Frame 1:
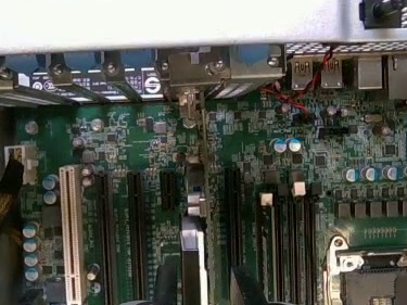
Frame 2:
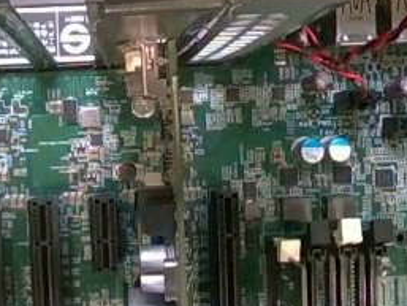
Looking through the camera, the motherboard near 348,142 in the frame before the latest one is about 28 cm away.
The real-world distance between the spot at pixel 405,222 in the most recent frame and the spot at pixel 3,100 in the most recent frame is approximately 15 cm.
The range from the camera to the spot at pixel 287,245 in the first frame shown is 28 cm.
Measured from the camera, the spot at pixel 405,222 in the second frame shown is 23 cm away.
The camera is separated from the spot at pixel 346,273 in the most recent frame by 22 cm.
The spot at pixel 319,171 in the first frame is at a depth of 28 cm.
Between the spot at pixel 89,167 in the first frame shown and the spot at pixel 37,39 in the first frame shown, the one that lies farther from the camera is the spot at pixel 89,167 in the first frame shown.
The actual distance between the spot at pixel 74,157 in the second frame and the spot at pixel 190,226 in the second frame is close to 5 cm.
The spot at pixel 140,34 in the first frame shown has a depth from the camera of 12 cm.
